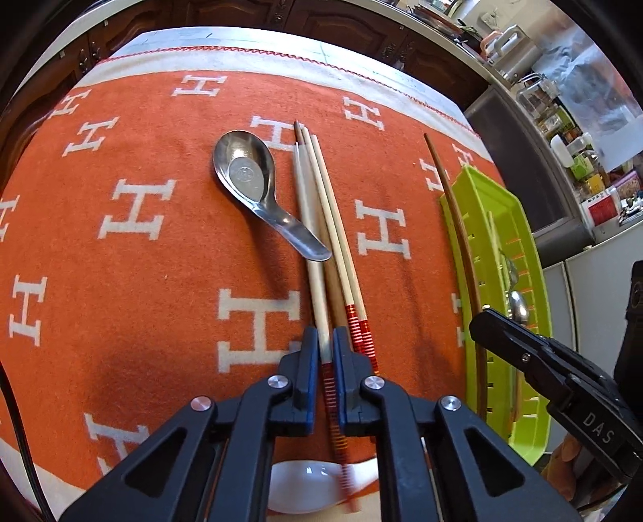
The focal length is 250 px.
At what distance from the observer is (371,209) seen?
0.593 ft

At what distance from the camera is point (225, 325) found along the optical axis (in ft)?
0.399

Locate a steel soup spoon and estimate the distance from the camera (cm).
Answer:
(245, 173), 14.9 cm

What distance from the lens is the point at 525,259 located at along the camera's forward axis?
207 millimetres

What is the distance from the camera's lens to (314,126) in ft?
0.625

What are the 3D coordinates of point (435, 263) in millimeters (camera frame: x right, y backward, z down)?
(95, -188, -8)

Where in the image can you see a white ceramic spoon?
[297,486]

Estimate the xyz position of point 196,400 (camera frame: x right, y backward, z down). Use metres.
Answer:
(-0.040, -0.066, 0.042)

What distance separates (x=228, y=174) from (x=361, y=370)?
137 millimetres

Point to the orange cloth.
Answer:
(141, 281)

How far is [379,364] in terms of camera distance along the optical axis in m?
0.144

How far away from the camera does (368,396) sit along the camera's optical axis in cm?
7.5

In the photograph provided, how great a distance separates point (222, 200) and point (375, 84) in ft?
0.945

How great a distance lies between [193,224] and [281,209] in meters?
0.054

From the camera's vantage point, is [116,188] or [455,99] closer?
[116,188]

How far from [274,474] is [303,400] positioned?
73 mm

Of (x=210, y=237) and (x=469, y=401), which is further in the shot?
(x=469, y=401)

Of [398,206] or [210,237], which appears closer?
[210,237]

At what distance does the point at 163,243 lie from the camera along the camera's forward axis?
0.121 m

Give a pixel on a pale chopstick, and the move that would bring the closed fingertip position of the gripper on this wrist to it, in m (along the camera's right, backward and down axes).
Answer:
[308,209], offset (-0.008, -0.027, -0.076)

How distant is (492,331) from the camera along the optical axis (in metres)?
0.107

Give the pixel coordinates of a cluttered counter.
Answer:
[563, 133]
